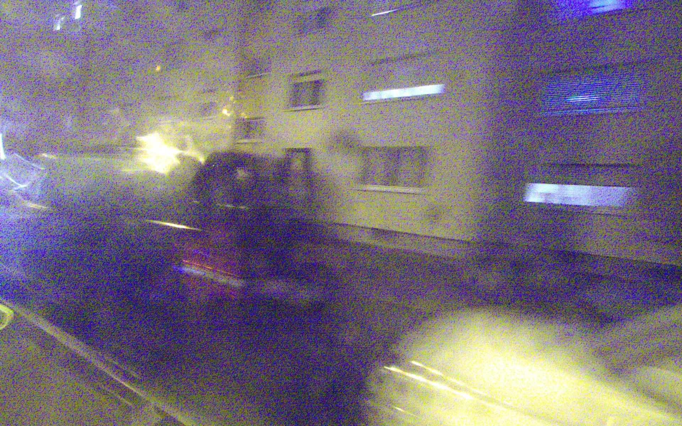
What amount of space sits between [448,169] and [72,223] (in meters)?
8.80

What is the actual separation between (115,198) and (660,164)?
12.2 metres

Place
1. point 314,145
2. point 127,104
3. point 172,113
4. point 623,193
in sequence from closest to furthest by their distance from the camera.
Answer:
point 623,193 → point 314,145 → point 172,113 → point 127,104

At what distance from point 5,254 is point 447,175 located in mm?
9257

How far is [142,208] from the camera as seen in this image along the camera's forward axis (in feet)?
9.53

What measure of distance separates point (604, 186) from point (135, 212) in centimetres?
1180

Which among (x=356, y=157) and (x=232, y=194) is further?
(x=356, y=157)

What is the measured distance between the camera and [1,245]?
4204 mm

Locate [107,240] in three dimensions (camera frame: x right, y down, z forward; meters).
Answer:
(-1.94, 0.14, 2.89)

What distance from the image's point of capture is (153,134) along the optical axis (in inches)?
771

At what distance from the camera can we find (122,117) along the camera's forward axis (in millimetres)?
22237

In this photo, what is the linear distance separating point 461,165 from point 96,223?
8.81 meters

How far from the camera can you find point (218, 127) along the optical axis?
53.1 ft

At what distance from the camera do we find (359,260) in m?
8.75

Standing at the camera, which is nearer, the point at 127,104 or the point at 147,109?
the point at 147,109

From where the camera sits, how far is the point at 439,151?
10.2 m

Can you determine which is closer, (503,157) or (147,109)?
(503,157)

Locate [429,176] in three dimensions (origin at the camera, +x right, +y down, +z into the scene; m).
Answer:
(2.55, -1.30, 10.28)

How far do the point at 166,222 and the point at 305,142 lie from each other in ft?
36.0

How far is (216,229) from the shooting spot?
2.40 metres

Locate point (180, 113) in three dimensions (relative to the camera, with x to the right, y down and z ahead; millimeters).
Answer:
(-8306, -5378, 18027)

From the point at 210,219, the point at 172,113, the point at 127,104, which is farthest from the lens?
the point at 127,104

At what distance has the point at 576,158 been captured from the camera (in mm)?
10395
